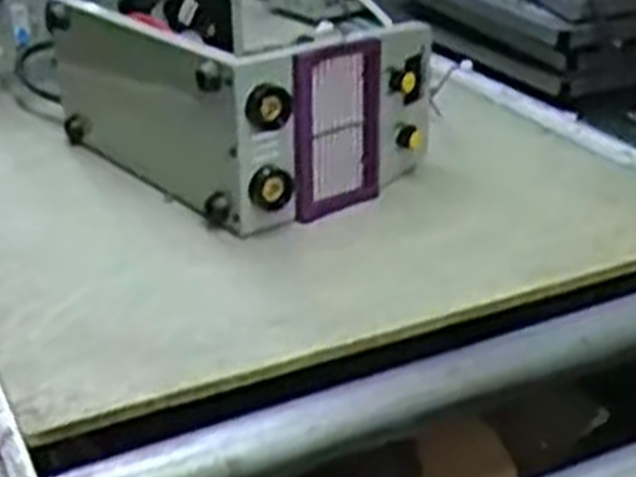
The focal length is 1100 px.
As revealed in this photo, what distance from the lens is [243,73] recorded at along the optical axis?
89.3 cm

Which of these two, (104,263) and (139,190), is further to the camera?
(139,190)

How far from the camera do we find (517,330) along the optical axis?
818 millimetres

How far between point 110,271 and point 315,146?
0.208 meters

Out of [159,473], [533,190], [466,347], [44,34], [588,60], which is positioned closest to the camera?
[159,473]

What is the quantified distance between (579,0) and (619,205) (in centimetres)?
27.4

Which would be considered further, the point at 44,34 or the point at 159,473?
the point at 44,34

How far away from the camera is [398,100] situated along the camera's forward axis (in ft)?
3.289

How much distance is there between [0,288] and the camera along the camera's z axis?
872 mm

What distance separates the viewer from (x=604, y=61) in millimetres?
1212

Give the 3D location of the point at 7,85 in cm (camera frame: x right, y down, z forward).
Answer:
(-38.1, -18.7, 134.8)

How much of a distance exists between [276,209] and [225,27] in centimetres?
36.1

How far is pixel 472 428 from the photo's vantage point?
888 mm

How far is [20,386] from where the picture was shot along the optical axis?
75.5cm

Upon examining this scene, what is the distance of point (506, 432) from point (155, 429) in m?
0.315

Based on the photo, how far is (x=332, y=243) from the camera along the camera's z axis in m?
0.962

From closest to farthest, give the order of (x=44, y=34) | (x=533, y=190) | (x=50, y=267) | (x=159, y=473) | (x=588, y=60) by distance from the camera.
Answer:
(x=159, y=473) < (x=50, y=267) < (x=533, y=190) < (x=588, y=60) < (x=44, y=34)

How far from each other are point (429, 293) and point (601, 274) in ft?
0.455

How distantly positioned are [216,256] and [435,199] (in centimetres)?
22.8

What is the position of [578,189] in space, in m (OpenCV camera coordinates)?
(0.236, -0.044, 0.994)

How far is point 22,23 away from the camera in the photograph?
131.9cm

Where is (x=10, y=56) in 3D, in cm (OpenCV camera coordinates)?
(-37.6, -22.3, 134.4)

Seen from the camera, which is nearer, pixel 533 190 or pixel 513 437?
pixel 513 437
